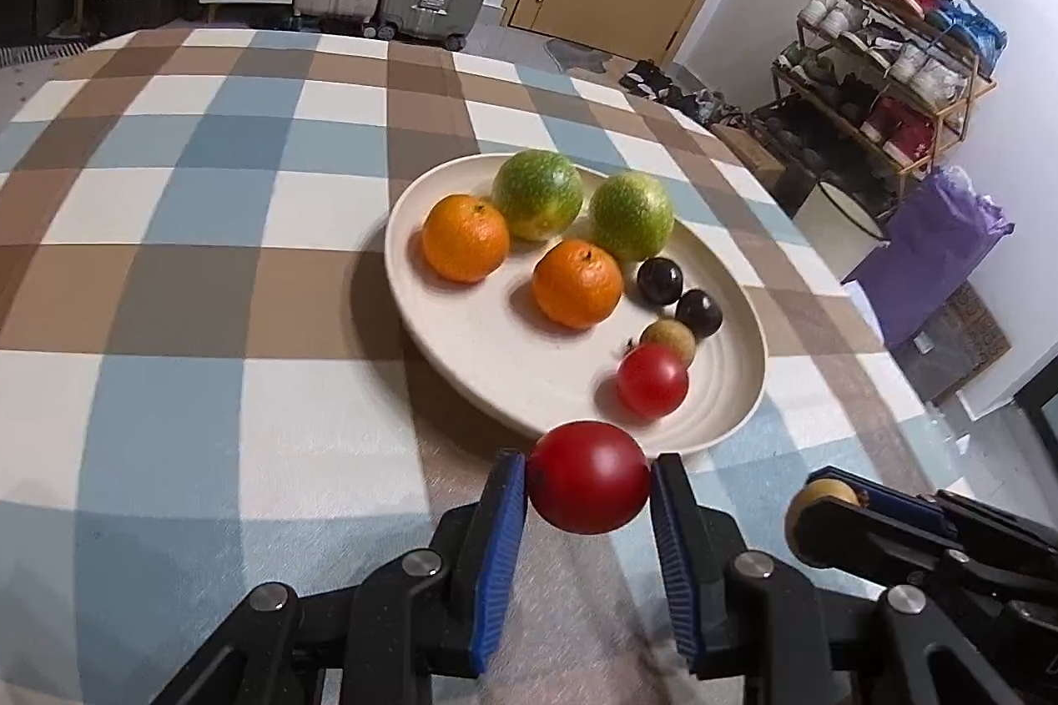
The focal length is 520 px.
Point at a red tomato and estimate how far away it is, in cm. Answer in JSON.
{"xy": [586, 471], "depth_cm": 12.2}
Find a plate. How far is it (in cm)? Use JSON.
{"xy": [535, 373], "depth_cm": 26.7}
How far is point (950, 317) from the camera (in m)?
1.528
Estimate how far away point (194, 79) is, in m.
0.310
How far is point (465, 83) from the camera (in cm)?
47.9
